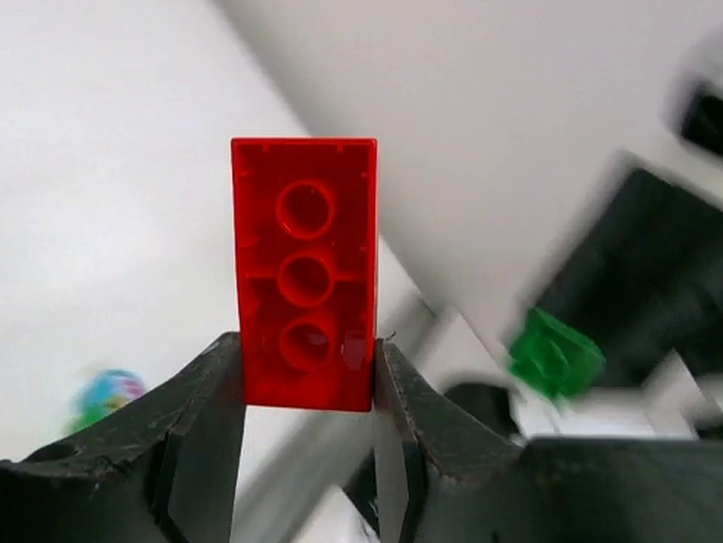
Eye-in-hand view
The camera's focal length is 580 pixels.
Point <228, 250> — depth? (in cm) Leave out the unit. 60.2
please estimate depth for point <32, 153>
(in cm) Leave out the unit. 48.7
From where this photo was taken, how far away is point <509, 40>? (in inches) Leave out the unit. 27.9
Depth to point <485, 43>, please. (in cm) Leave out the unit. 72.1
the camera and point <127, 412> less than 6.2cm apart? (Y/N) N.
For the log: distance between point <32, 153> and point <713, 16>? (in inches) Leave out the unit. 26.8
